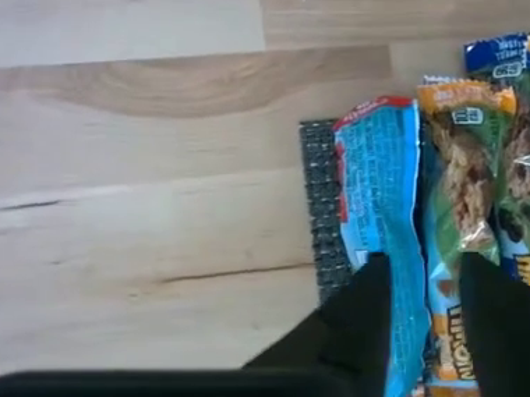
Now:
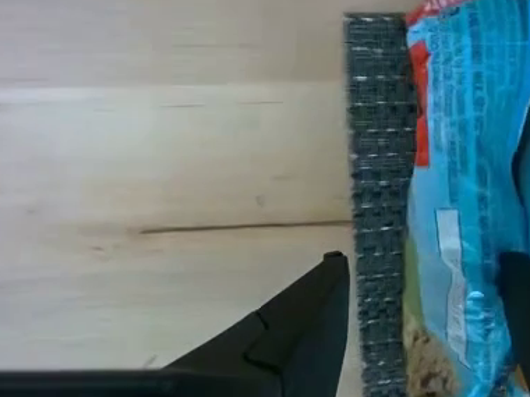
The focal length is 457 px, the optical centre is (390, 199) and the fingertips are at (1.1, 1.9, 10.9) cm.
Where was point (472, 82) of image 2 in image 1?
[368, 167]
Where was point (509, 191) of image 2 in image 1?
[409, 235]
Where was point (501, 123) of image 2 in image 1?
[393, 191]
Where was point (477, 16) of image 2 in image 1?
[370, 124]
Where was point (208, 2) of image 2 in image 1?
[206, 121]
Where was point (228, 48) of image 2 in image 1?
[220, 150]
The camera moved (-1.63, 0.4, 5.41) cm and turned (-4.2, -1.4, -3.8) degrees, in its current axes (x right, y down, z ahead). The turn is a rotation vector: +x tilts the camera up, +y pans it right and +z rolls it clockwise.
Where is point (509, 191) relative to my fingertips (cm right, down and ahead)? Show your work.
In image 1: (409, 235)
Lens distortion: small
Without the rotation = (409, 235) rotated by (4.2, 1.4, 3.8) degrees = (419, 203)
Parallax in x = 419 − 509 = -90 px
Pixels from centre = 419 − 390 = 29 px
Depth = (focal length × move right − pixels from centre × move ahead) ÷ parallax = (457 × (-1.63) − 29 × 5.41) ÷ (-90) = (-744.91 − 156.89) ÷ (-90) = -901.8 ÷ (-90) = 10.0 cm
Right of the camera = (x − centre x) × depth ÷ focal length = (509 − 390) × 10.0 ÷ 457 = 2.6 cm
Down from the camera = (y − centre y) × depth ÷ focal length = (191 − 199) × 10.0 ÷ 457 = -0.2 cm
Offset = (right, down, depth) − fingertips = (2.6, -0.2, 10.0) − (1.1, 1.9, 10.9) = (1.5, -2.1, -0.9) cm
Between the fingers? no
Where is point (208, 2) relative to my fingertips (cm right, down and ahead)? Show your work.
In image 1: (206, 121)
Lens distortion: small
Without the rotation = (206, 121) rotated by (4.2, 1.4, 3.8) degrees = (223, 75)
Parallax in y = 75 − 2 = 73 px
Pixels from centre = 75 − 199 = -124 px
Depth = (focal length × move down − pixels from centre × move ahead) ÷ parallax = (457 × 0.4 − (-124) × 5.41) ÷ 73 = (182.8 − (-670.84)) ÷ 73 = 853.64 ÷ 73 = 11.7 cm
Right of the camera = (x − centre x) × depth ÷ focal length = (208 − 390) × 11.7 ÷ 457 = -4.7 cm
Down from the camera = (y − centre y) × depth ÷ focal length = (2 − 199) × 11.7 ÷ 457 = -5.0 cm
Offset = (right, down, depth) − fingertips = (-4.7, -5.0, 11.7) − (1.1, 1.9, 10.9) = (-5.8, -6.9, 0.8) cm
Between the fingers? no
